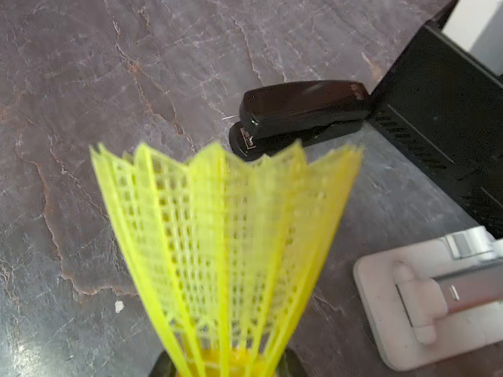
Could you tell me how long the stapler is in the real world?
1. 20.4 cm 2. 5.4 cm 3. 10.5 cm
3
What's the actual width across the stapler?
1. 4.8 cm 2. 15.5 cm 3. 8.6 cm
1
